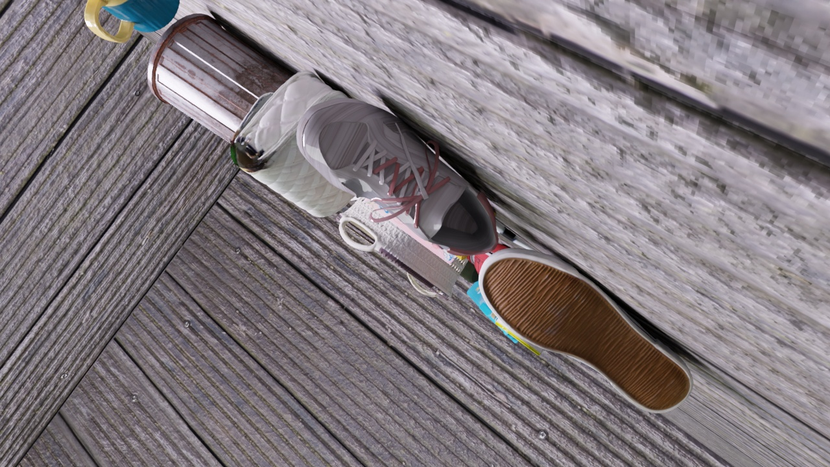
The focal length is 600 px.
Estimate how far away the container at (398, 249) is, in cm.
102.8
